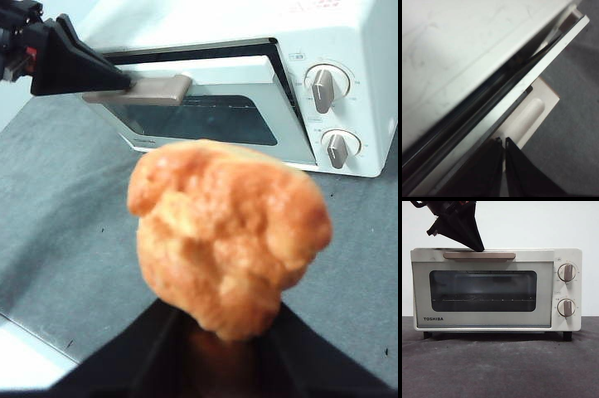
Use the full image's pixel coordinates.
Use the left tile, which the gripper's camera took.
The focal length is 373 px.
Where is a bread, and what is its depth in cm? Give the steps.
Position in the image: (227, 236)
Edge pixels: (135, 168), (298, 281)
Size in pixels = √((298 − 135)² + (281 − 168)²) = 198 px
Real size ≈ 4.6 cm
Depth = focal length × real size / size in pixels = 373 × 4.6 / 198 = 8.7 cm
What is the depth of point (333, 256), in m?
0.381
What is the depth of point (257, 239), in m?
0.082
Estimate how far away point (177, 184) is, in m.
0.085
